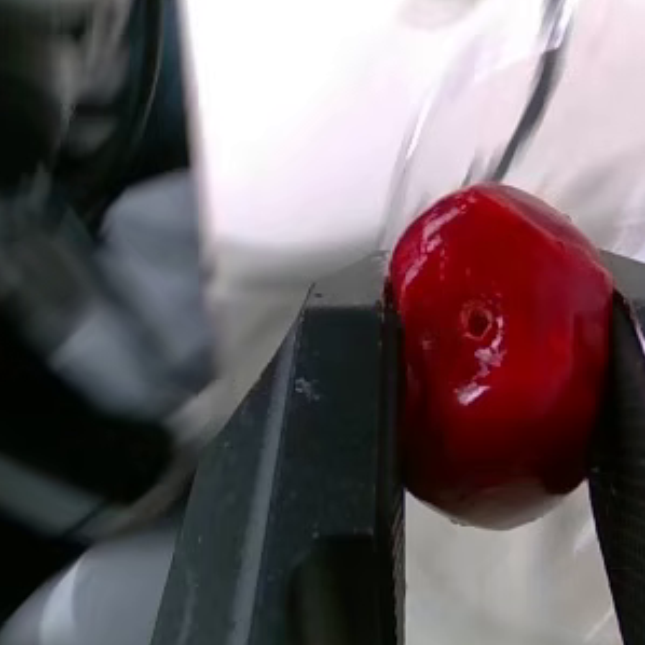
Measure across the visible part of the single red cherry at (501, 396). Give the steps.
Physical size ≈ 3.2 cm
Opposite edges: (501, 184), (501, 527)
Apparent size = 527 − 184 = 343 px
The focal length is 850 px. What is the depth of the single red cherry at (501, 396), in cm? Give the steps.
Distance from the camera = focal length × physical size ÷ apparent size = 850 × 3.2 ÷ 343 = 7.9 cm
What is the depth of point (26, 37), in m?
0.225
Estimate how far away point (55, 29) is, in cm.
22.9
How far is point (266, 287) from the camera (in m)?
0.324
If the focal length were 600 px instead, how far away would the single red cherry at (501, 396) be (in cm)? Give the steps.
Distance from the camera = focal length × physical size ÷ apparent size = 600 × 3.2 ÷ 343 = 5.6 cm
